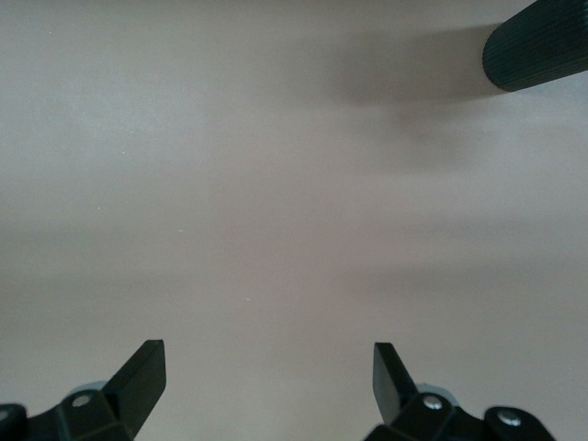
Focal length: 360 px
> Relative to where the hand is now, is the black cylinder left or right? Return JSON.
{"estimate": "right"}
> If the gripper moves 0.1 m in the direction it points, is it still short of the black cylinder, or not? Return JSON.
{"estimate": true}
